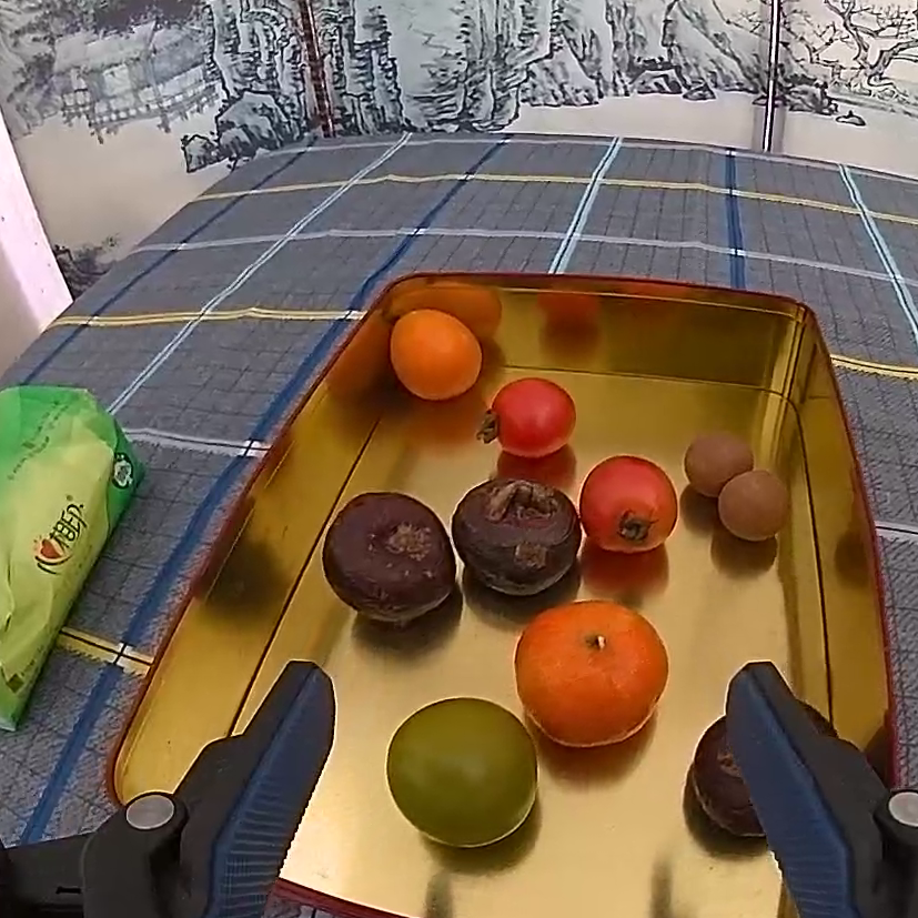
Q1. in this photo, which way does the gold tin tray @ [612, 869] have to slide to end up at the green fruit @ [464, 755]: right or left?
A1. left

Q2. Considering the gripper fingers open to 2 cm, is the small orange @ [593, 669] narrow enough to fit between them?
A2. No.

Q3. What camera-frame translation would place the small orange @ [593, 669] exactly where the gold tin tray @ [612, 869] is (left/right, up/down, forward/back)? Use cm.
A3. right: 0.6, then down: 5.4, then back: 0.7

